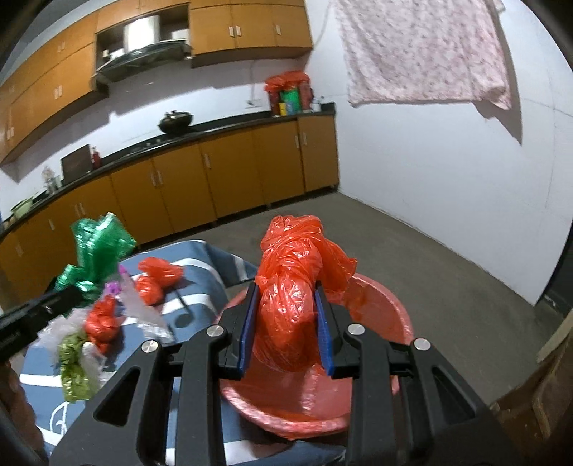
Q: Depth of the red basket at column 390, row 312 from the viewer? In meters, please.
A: The camera is separated from the red basket at column 390, row 312 by 0.277 m.
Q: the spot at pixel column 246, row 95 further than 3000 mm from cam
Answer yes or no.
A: no
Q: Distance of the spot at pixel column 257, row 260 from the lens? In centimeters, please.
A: The distance between the lens and the spot at pixel column 257, row 260 is 127.5 cm.
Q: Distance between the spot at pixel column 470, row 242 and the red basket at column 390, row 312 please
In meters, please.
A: A straight line from the spot at pixel column 470, row 242 to the red basket at column 390, row 312 would be 1.084 m long.
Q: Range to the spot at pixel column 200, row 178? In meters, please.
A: The distance between the lens and the spot at pixel column 200, row 178 is 1.520 m.
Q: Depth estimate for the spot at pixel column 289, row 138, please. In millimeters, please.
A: The distance from the camera to the spot at pixel column 289, row 138 is 1652 mm.
